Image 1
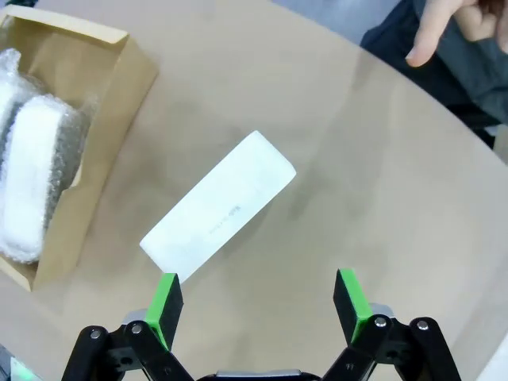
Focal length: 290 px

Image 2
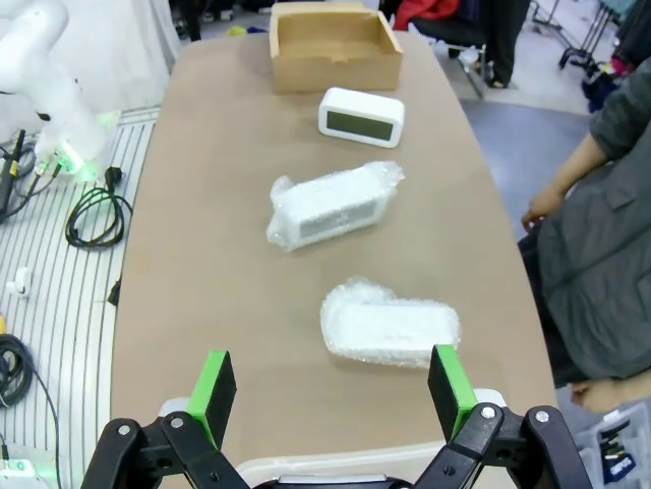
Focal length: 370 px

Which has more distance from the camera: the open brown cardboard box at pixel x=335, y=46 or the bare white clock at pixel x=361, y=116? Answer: open brown cardboard box
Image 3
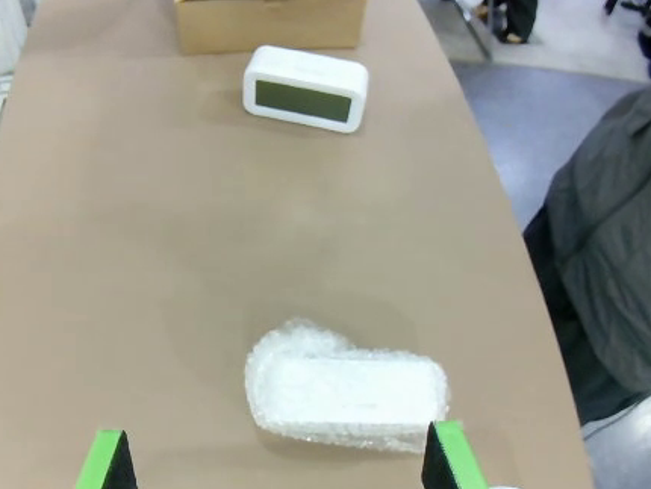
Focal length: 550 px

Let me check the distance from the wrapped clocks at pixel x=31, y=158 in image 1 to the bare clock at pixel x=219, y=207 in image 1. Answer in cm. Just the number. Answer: 17.4
